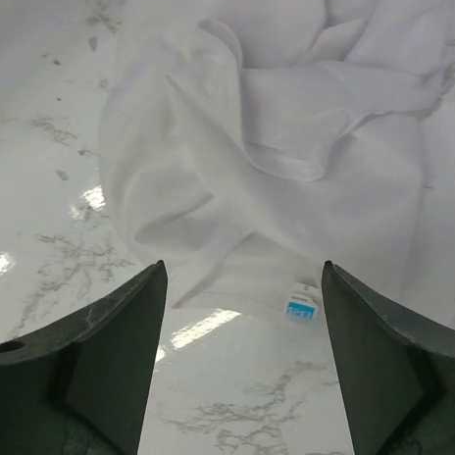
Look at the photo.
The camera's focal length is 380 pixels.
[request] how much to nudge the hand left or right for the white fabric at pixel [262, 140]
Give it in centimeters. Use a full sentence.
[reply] The side-to-side move that centers the gripper on the white fabric is 1.3 centimeters to the right.
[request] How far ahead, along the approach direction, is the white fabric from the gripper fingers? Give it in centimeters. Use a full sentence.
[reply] Ignoring sideways offset, the white fabric is ahead of the fingertips along the tool axis by 14.8 centimeters.
